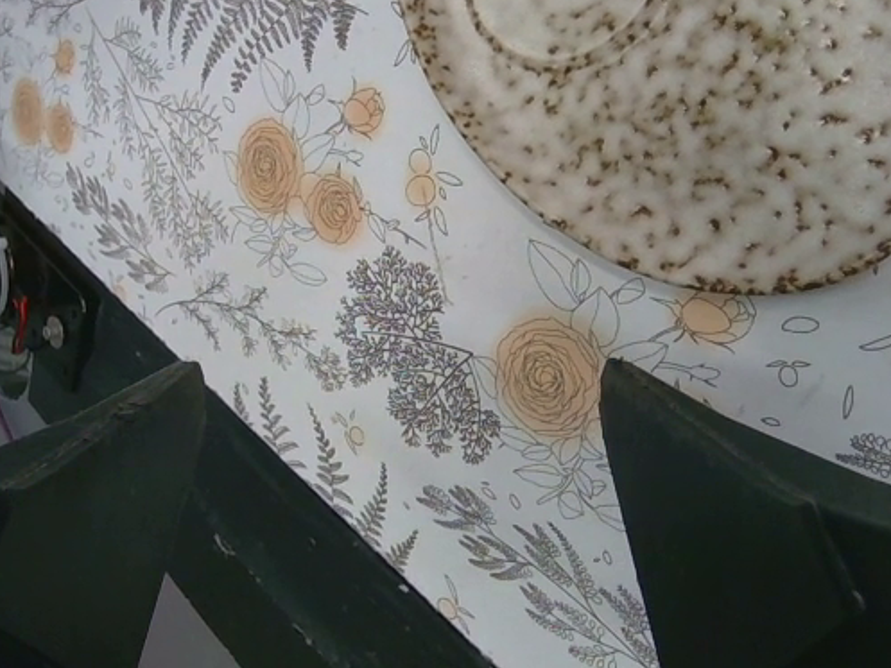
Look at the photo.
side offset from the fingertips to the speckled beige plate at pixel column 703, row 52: right: 0.077m
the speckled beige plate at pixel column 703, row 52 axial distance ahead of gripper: 0.082m
